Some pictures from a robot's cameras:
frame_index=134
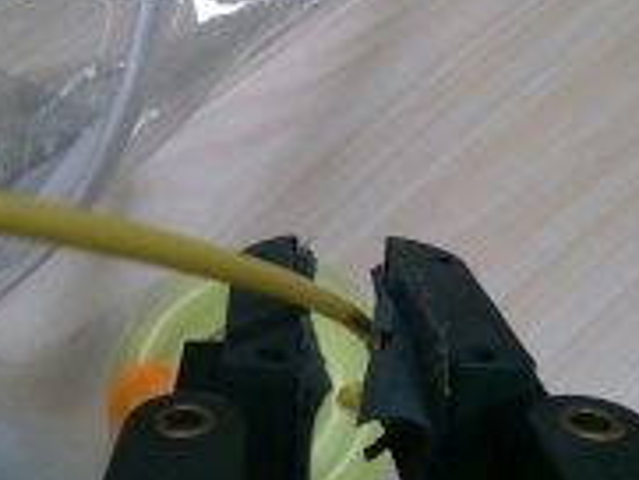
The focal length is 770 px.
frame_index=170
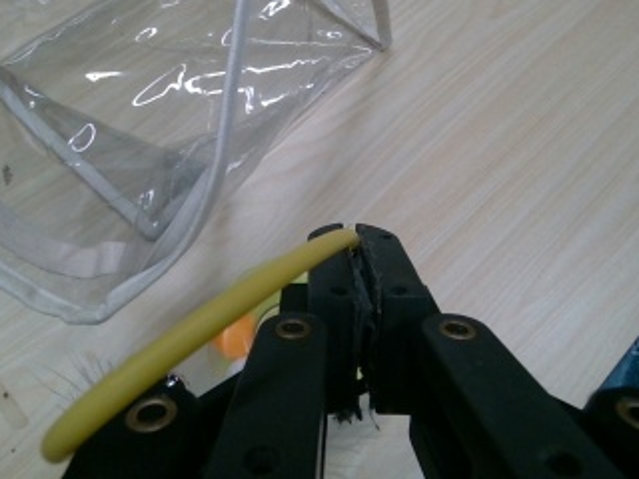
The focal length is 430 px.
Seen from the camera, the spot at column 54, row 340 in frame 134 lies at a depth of 27 cm.
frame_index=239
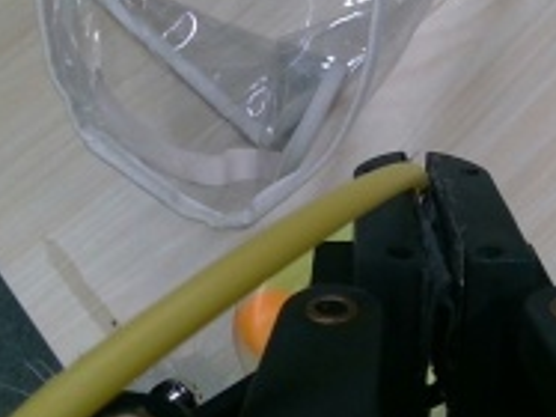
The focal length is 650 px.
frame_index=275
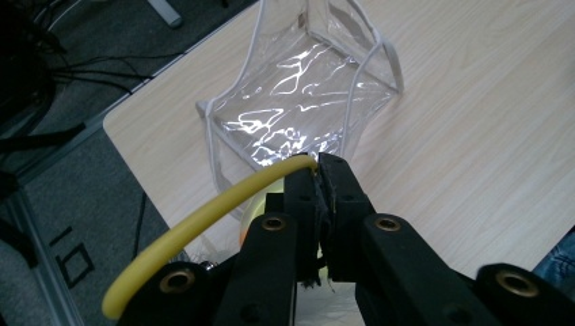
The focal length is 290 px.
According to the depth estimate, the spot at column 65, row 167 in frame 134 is 25 cm from the camera.
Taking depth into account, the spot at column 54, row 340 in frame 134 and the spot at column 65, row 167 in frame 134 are 6 cm apart.
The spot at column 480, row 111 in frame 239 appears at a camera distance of 36 cm.
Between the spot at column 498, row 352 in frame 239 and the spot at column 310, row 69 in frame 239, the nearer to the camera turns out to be the spot at column 498, row 352 in frame 239.
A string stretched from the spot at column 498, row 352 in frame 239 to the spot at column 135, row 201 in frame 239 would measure 32 cm.
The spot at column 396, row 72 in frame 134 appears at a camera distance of 33 cm.
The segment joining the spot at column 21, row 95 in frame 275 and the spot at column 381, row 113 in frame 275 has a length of 157 cm.
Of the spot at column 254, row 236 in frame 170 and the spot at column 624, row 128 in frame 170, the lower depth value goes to the spot at column 254, row 236 in frame 170.
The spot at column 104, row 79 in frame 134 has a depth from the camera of 31 cm.
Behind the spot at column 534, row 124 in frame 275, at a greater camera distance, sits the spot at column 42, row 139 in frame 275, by 79 cm.
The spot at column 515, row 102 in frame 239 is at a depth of 36 cm.
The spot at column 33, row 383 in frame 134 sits 26 cm from the camera.
